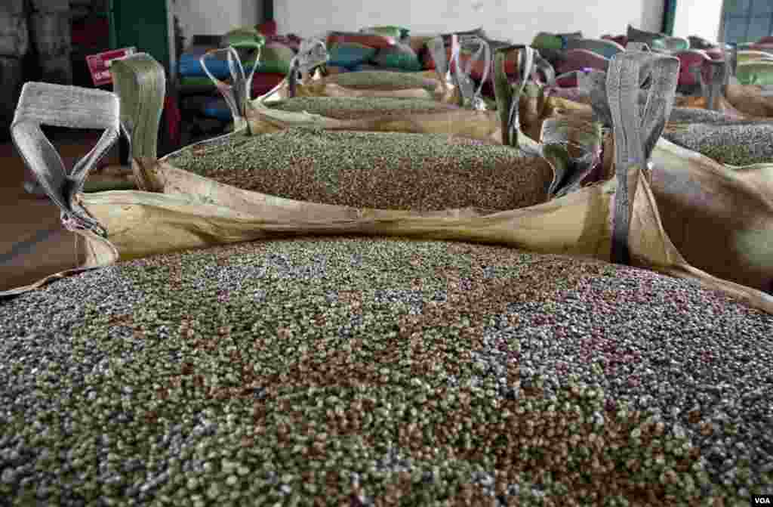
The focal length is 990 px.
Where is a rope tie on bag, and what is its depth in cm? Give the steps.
Location: (634, 125)
Edges: (615, 261), (645, 51)
Size in pixels = sqrt((645 - 615)^2 + (261 - 51)^2) = 212 px
Real size: about 35.0 cm
Depth = focal length * real size / size in pixels = 990 * 35.0 / 212 = 163.4 cm
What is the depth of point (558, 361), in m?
1.479
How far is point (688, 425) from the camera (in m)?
1.450
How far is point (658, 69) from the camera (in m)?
1.620
